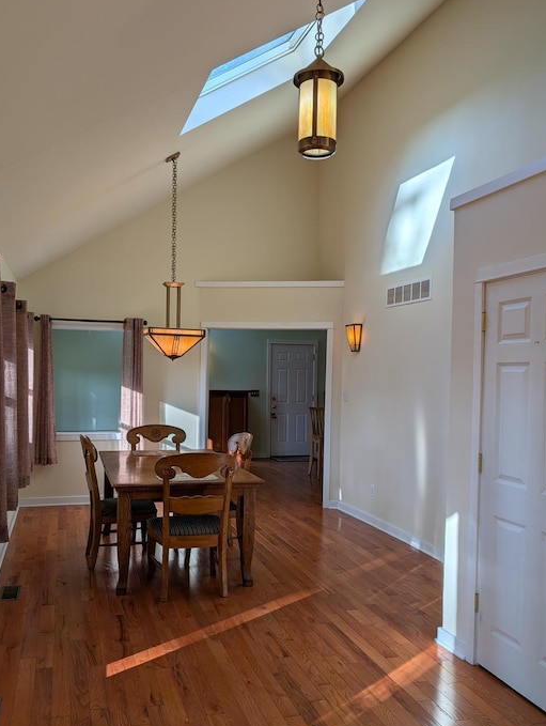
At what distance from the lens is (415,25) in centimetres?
576

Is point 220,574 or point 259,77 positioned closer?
point 220,574

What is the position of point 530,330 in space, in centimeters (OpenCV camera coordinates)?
(118, -15, 301)

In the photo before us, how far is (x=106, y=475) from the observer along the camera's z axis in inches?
189

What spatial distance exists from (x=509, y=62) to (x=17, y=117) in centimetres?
364

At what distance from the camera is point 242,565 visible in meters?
4.52

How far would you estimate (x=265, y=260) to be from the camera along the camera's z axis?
781 centimetres

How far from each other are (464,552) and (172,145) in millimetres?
3561

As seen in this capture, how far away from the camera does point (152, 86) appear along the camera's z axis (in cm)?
338

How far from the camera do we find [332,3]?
4135mm

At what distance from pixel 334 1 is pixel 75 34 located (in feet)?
7.71

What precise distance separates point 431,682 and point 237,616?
49.9 inches

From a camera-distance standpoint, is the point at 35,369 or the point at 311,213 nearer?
the point at 35,369

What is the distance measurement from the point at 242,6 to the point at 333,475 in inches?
199

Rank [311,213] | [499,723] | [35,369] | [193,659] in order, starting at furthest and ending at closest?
[311,213] → [35,369] → [193,659] → [499,723]

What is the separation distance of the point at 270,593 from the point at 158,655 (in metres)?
1.17

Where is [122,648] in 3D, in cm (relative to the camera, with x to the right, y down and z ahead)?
(-81, 153, 335)

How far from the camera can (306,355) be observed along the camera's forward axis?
11.5 m

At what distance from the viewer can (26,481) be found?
222 inches

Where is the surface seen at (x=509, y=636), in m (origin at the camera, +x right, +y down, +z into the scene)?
(1.13, 1.31, 3.07)

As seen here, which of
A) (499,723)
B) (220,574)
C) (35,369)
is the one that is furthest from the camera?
(35,369)

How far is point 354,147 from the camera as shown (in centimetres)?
714
